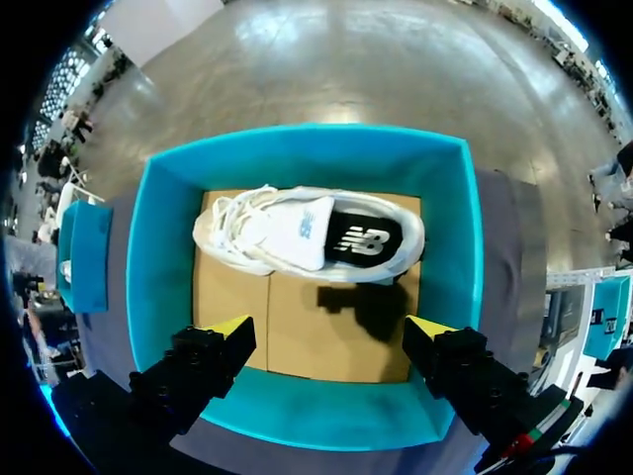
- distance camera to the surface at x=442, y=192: 201 mm.
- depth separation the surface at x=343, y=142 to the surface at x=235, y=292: 105 mm.
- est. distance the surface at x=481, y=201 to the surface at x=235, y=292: 419 mm.
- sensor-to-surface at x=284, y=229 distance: 179 mm.
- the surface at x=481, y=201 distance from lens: 277 mm.
